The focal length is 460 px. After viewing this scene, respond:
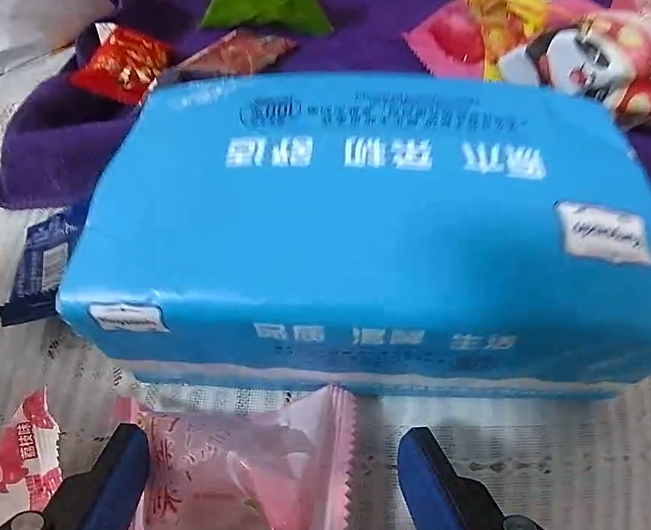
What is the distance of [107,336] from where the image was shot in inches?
4.14

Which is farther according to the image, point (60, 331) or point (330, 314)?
point (60, 331)

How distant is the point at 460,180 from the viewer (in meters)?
0.103

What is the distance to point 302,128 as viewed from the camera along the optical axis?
0.376 feet

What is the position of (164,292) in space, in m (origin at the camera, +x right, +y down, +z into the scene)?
(-0.034, 0.006, 0.094)

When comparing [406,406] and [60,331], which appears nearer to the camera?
[406,406]

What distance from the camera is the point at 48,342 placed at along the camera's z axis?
0.153 m

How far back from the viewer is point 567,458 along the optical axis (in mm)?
119

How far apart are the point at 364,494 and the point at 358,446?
0.047ft

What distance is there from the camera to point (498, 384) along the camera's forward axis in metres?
0.114

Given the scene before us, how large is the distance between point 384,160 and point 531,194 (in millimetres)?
35

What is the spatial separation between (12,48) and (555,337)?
1.374 feet

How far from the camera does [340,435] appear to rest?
0.379 ft

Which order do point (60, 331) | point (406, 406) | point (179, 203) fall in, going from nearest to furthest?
point (179, 203), point (406, 406), point (60, 331)

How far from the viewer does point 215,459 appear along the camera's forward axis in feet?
0.331

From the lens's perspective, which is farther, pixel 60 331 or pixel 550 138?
pixel 60 331

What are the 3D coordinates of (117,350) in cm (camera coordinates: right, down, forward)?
(-5.5, 2.2, 11.3)

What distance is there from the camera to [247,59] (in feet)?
0.716

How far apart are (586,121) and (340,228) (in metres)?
0.085

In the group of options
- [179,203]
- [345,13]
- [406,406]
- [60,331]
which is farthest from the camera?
[345,13]

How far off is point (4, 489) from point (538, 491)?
0.506 feet

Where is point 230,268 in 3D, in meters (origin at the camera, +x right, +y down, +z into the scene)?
(-0.020, 0.001, 0.095)
